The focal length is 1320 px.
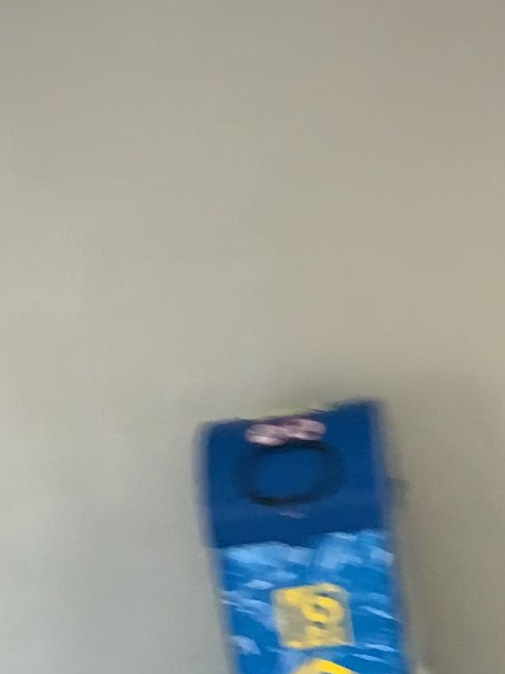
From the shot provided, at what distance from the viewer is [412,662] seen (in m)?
3.22

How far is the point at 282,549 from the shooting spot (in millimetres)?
2655

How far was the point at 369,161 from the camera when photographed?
309cm

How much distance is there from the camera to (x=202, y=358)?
10.6 ft

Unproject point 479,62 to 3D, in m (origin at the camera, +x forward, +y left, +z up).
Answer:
(3.01, -0.50, 0.60)

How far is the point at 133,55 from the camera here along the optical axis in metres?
3.17

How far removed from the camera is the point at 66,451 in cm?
332

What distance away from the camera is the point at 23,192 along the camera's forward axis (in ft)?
10.7

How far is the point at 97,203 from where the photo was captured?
3.23m

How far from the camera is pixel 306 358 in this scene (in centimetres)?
318
